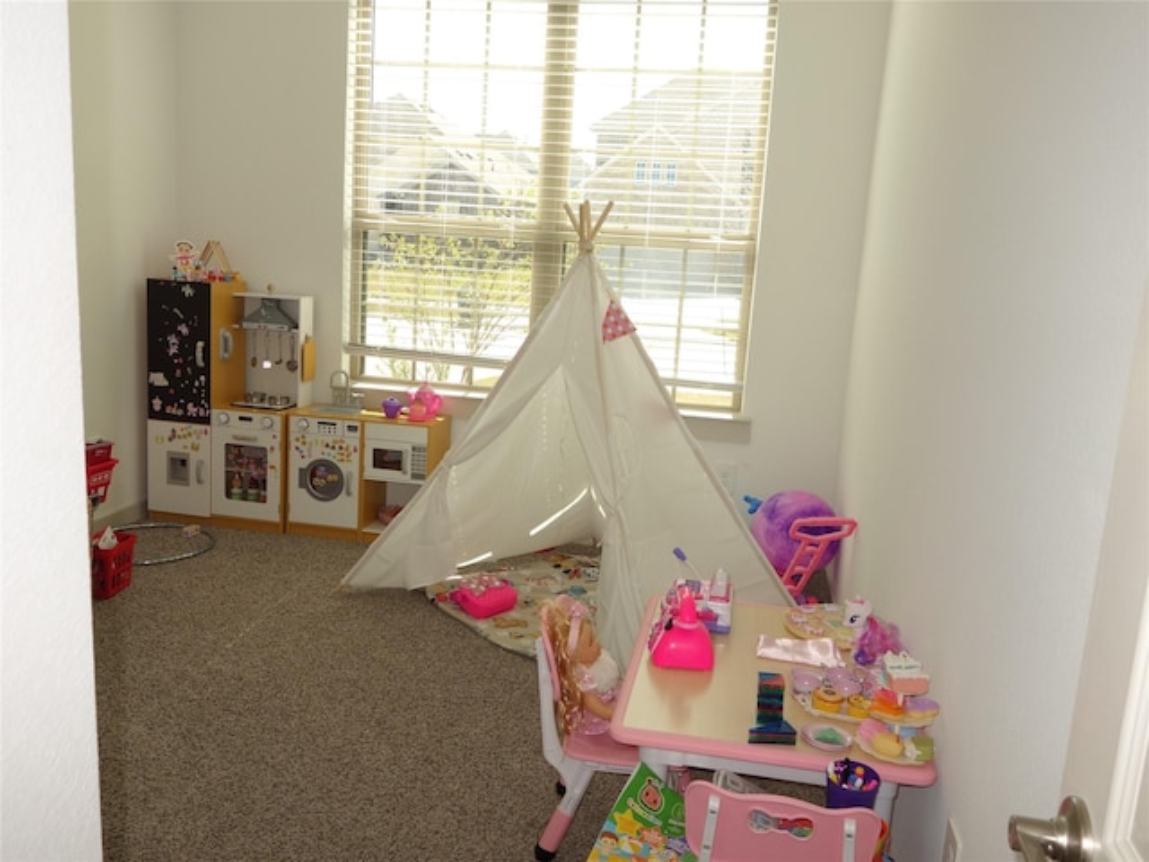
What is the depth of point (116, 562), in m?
3.732
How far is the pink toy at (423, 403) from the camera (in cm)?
478.9
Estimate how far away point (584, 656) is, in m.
2.355
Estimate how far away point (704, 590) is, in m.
2.336
